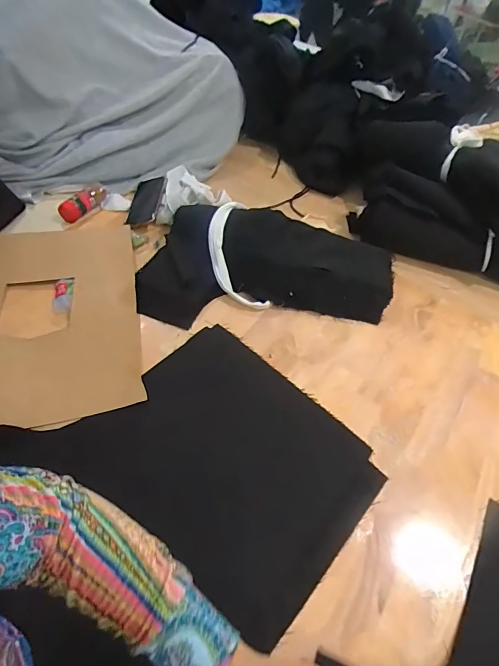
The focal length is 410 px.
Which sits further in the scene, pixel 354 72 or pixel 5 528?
pixel 354 72

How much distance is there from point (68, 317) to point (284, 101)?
0.77 metres

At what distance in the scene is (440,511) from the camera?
0.53 m

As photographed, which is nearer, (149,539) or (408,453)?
(149,539)

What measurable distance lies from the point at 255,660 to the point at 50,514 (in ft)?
0.66

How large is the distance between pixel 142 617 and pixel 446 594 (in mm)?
351

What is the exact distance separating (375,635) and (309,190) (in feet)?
2.85

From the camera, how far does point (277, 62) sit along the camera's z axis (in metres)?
0.95

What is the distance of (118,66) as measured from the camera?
953mm

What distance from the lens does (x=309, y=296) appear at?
2.366 feet

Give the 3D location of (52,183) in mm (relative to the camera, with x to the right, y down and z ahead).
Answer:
(-434, -330, 896)

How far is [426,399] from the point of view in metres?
0.64

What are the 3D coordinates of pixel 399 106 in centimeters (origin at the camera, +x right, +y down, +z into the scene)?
(34.1, -51.4, 92.3)

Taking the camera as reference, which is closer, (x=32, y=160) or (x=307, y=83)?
(x=32, y=160)

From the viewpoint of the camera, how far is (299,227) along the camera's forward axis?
779 mm

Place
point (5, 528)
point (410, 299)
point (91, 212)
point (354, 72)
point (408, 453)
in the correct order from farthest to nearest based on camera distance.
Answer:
1. point (354, 72)
2. point (91, 212)
3. point (410, 299)
4. point (408, 453)
5. point (5, 528)

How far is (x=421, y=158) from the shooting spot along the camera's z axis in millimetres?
817

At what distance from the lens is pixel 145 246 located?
31.72 inches

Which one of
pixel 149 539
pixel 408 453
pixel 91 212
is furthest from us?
pixel 91 212

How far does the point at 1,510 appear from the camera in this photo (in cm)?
28.6

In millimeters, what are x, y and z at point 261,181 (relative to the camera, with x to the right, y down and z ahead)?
(29, -375, 1004)

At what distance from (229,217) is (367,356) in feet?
1.17

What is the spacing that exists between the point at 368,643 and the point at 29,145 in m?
1.04
